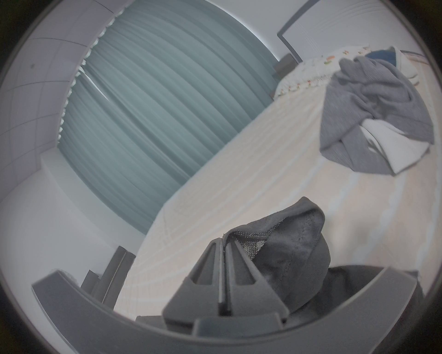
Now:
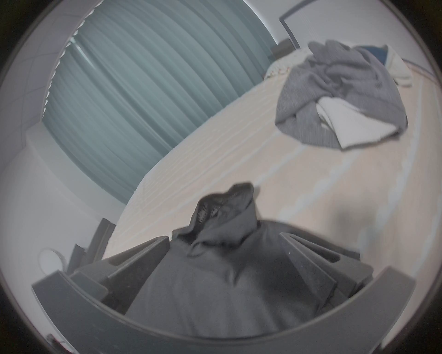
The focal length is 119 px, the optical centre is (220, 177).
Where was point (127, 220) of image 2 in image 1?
[149, 256]
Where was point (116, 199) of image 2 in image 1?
[133, 227]
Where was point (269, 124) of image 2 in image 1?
[307, 150]
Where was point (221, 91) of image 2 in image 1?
[233, 116]
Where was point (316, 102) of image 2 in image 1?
[360, 125]
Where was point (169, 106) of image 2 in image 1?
[184, 135]
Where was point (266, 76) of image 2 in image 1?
[276, 95]
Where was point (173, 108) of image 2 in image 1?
[188, 136]
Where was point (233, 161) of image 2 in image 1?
[279, 195]
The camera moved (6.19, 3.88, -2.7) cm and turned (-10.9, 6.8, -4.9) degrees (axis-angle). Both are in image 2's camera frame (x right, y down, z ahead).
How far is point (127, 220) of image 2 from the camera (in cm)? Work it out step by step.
In image 1: (149, 256)
Lens distortion: too large to triangulate
Depth ≈ 56.4 cm
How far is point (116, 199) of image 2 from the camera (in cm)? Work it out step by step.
In image 1: (133, 227)
Lens distortion: too large to triangulate
Depth ≈ 181.3 cm
